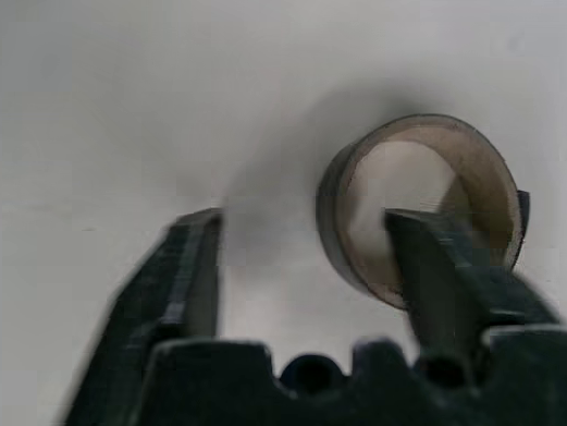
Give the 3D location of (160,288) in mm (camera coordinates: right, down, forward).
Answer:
(-20, 12, 71)

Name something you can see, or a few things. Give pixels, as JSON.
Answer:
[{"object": "tape roll", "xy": [419, 204]}]

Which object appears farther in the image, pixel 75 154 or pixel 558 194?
pixel 558 194

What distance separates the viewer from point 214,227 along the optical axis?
4.14 inches

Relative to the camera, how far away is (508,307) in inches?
2.68

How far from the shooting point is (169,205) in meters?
0.112

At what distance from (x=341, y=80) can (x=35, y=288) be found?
0.097 m

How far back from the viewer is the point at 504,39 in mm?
131

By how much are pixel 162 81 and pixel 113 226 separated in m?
0.040

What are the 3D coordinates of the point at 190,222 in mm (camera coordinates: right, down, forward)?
(-21, 2, 99)

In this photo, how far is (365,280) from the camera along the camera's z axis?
0.113m

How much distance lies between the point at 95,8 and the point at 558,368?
12.3cm

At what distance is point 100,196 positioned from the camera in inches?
4.25

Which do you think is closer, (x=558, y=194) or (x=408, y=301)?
(x=408, y=301)

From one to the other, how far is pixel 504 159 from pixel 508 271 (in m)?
0.065

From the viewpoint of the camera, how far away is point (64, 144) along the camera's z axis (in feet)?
0.349

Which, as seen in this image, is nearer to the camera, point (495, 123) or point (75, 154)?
point (75, 154)

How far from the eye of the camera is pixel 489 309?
0.068m
